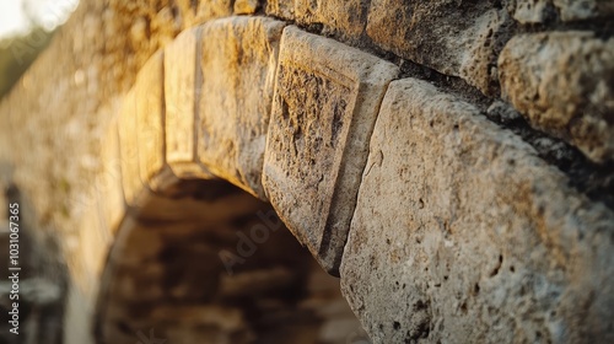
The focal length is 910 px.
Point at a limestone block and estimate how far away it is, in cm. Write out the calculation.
Position in the image: (322, 138)
Opposite edges: (322, 265), (329, 39)
Size in the image = sqrt((329 - 322)**2 + (265 - 39)**2) = 226 px
Physical size ~ 38.0 cm
Distance = focal length * physical size / size in the image = 910 * 38.0 / 226 = 153.0 cm
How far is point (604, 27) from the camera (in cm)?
107.2
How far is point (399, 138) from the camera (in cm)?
132.8
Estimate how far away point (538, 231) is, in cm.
111.9
